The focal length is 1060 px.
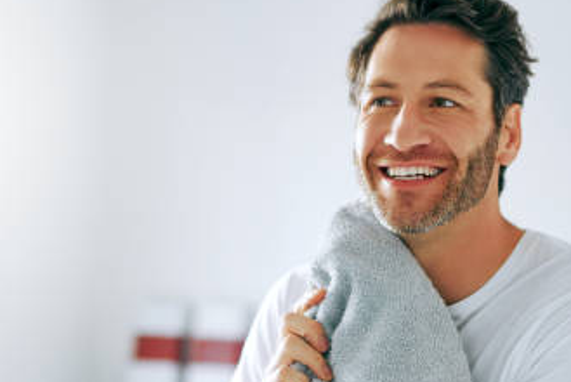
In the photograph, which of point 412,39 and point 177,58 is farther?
point 177,58

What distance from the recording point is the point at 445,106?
1221 mm

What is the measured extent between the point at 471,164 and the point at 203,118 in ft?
5.13

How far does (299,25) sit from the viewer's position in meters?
2.58

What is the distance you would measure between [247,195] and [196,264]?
0.24 meters

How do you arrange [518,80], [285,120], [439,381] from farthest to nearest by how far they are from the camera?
[285,120], [518,80], [439,381]

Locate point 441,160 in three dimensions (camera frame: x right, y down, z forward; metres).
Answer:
(0.18, -0.03, 1.21)

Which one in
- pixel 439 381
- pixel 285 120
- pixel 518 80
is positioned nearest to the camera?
pixel 439 381

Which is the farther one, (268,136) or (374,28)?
(268,136)

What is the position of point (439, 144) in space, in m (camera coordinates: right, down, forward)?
(0.17, -0.05, 1.20)

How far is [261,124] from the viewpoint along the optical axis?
2627mm

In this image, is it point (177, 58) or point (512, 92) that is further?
point (177, 58)

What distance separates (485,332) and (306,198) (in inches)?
54.2

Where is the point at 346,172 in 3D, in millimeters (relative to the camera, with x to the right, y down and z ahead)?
(140, -42, 2466)

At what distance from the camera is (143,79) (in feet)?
9.29

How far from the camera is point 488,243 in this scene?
1.23 m

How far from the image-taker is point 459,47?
4.03 feet

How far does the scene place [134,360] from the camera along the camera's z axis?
8.77ft

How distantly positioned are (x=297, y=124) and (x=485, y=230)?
4.44 feet

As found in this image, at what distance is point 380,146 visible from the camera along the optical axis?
1236 mm

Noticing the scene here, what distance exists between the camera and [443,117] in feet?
3.98

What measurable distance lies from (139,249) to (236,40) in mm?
608

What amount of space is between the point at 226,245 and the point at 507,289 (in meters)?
1.53
